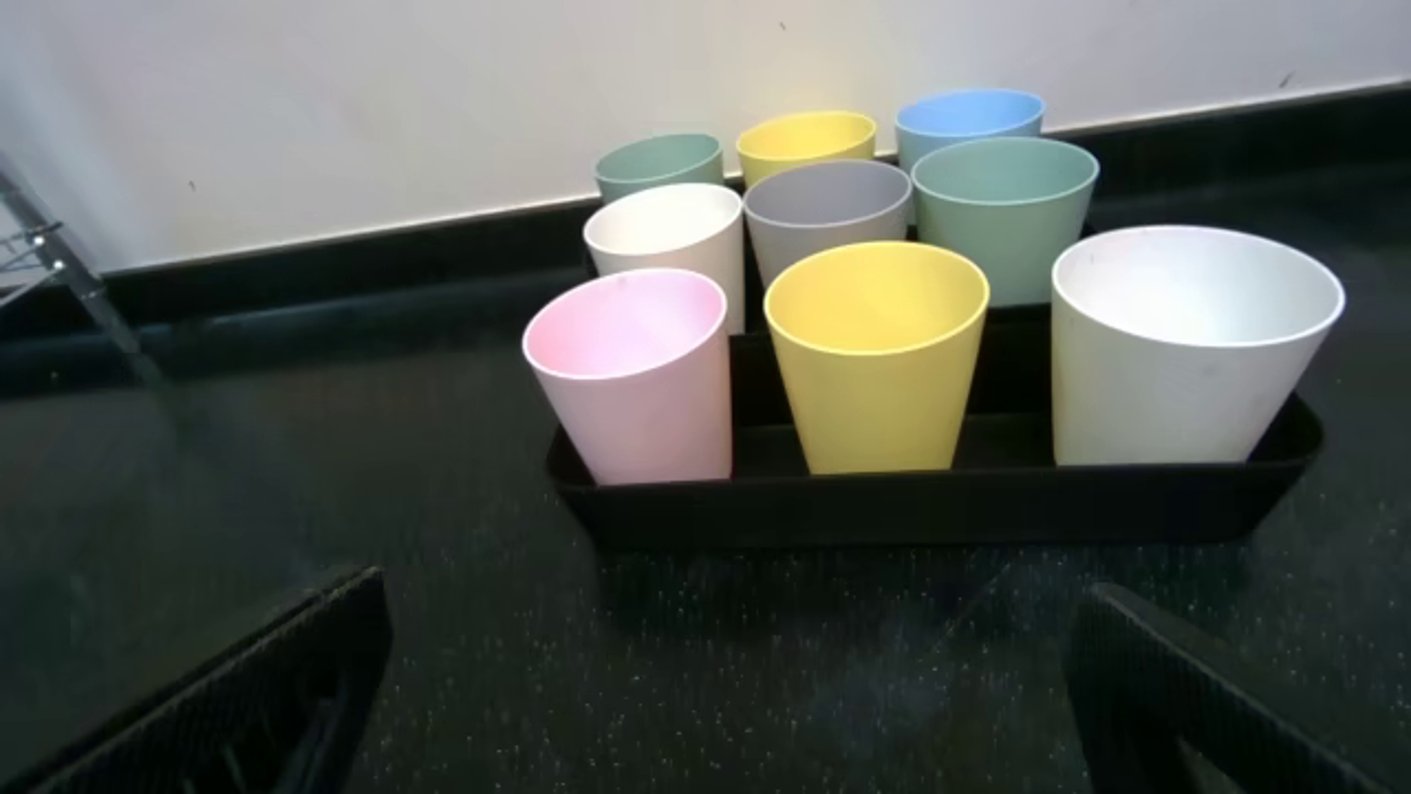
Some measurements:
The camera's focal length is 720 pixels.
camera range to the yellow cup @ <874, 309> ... 29.0 centimeters.
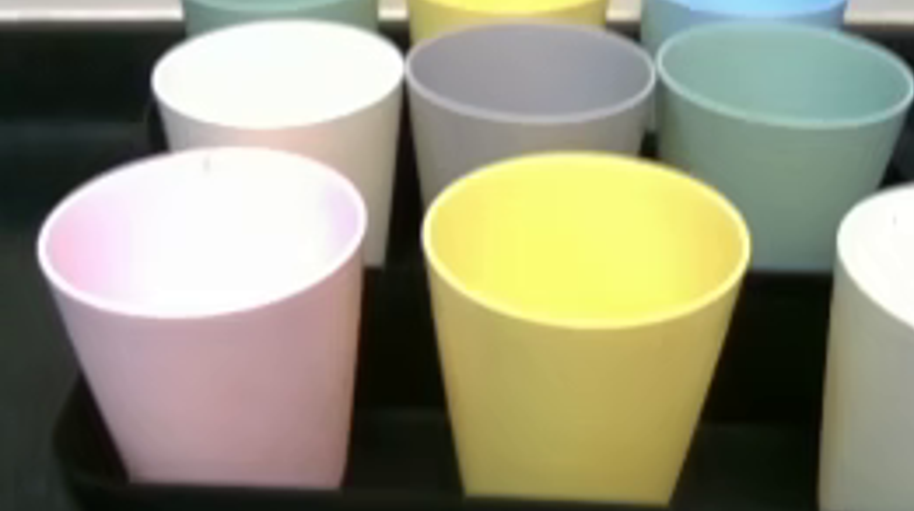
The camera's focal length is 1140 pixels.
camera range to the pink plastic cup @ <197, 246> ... 31.1 centimeters.
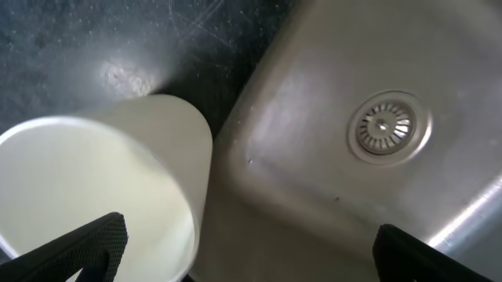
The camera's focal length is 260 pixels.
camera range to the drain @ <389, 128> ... 36.0 centimeters.
